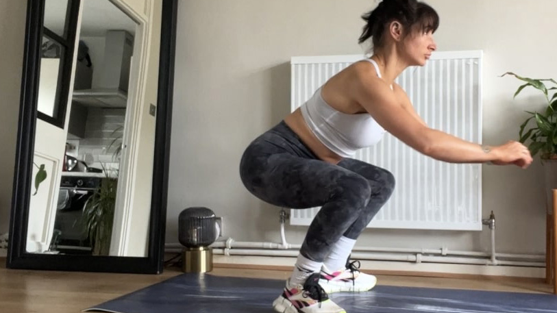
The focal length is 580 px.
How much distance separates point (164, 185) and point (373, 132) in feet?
4.06

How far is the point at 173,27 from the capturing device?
2.81 metres

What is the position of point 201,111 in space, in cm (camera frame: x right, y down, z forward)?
(-37, -22, 287)

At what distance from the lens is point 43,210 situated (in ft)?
9.50

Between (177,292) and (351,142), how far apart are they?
882 millimetres

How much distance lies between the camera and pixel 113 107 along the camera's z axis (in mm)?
2809

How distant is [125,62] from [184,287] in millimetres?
1136

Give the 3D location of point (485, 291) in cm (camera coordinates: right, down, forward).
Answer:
(77, 50, 211)

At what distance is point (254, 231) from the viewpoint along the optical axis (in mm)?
2756

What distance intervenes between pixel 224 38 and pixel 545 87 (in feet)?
4.88

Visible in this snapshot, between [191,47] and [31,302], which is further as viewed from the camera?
[191,47]

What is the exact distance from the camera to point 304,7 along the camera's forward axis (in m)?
2.72

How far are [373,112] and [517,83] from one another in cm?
107

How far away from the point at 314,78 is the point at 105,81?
1.01m

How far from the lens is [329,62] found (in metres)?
2.57

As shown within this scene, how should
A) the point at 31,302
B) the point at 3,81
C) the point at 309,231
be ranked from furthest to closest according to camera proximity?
the point at 3,81
the point at 31,302
the point at 309,231

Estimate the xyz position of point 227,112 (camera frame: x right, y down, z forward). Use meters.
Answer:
(-0.24, -0.21, 2.83)

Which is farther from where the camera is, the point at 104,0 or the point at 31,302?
the point at 104,0

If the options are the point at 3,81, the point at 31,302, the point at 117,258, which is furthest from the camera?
the point at 3,81

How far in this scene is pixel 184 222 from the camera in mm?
2621

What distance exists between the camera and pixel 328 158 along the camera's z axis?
192cm

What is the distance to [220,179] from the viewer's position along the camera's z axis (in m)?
2.82

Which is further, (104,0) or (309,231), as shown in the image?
(104,0)
